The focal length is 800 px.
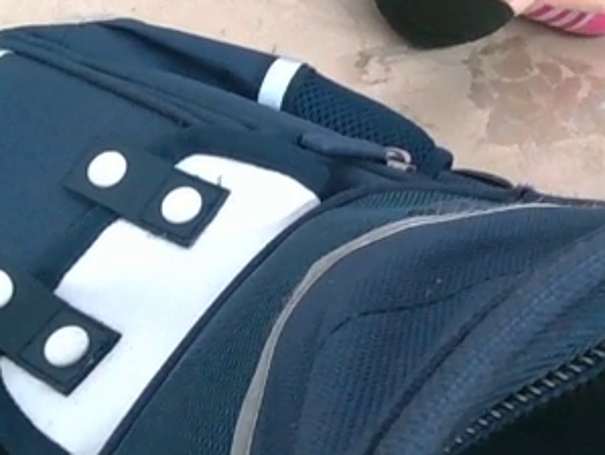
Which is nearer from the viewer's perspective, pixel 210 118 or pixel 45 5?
pixel 210 118

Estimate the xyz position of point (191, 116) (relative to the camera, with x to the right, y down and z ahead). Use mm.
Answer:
(-43, -43, 316)

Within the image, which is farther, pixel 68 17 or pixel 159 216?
pixel 68 17

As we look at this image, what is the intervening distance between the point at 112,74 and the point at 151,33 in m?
0.044

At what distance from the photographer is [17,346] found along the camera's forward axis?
24.9 centimetres

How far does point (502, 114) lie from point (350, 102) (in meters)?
0.135

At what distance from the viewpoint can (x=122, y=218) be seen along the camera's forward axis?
28.6cm

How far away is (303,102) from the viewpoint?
0.348m

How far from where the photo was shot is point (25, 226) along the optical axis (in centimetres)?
28.1

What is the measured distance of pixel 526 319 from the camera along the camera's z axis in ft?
0.253

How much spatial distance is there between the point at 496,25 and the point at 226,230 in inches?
9.28

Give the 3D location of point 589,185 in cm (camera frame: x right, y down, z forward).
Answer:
(15.6, -2.2, 43.1)

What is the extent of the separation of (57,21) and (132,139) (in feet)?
0.552

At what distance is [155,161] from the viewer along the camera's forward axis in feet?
0.976

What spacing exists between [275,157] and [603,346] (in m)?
0.230

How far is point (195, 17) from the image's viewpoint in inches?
18.08

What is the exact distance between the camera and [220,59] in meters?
0.358

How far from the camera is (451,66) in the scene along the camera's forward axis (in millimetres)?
469

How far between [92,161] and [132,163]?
0.051 feet

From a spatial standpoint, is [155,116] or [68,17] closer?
[155,116]

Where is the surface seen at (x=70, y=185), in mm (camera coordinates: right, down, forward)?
(-85, -15, 291)
